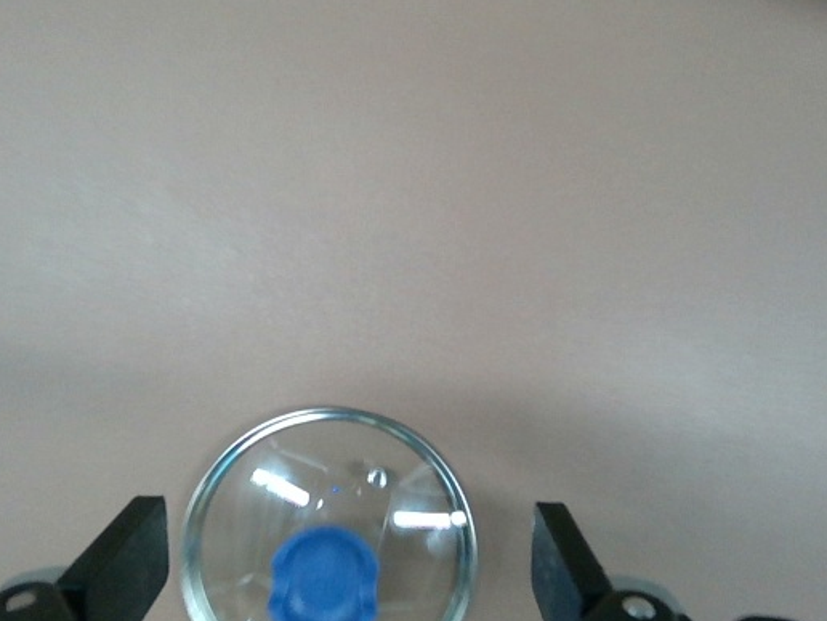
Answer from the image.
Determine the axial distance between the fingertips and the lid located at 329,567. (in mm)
Around 139 mm to go.

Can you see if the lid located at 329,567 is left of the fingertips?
Yes

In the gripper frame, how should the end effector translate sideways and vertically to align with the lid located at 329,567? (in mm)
Go 20 mm left and 83 mm down.

